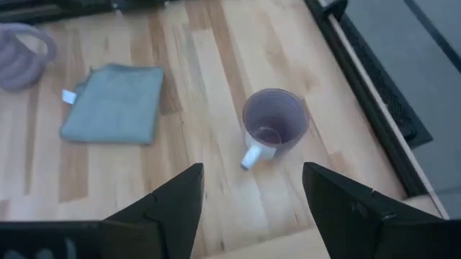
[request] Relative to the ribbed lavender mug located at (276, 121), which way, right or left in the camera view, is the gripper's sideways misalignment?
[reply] left
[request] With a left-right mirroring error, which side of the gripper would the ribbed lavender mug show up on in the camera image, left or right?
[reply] left
